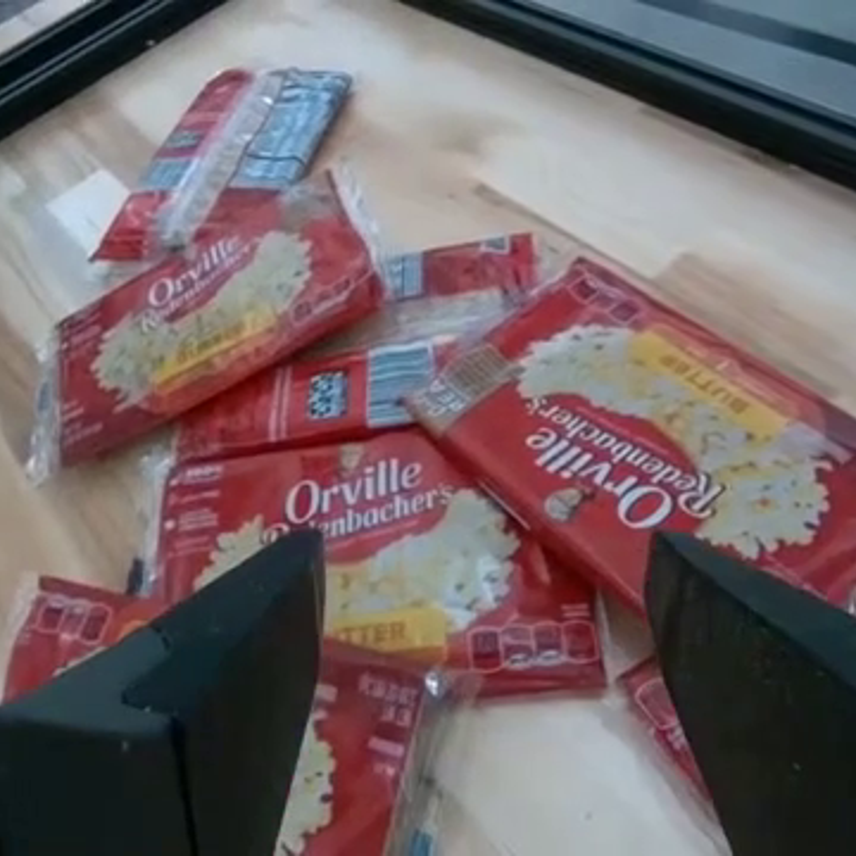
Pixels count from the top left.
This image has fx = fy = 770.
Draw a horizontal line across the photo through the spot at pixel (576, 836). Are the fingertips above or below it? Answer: The fingertips appear above the spot at pixel (576, 836) in the photo.
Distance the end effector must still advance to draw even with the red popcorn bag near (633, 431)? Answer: Roughly 16.9 centimeters.
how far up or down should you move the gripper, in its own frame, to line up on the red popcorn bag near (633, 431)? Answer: You'd move 4.4 centimeters down.
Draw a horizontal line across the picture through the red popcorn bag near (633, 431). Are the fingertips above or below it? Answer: In the picture, the fingertips are below the red popcorn bag near (633, 431).
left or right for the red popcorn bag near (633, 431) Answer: Easy: right.
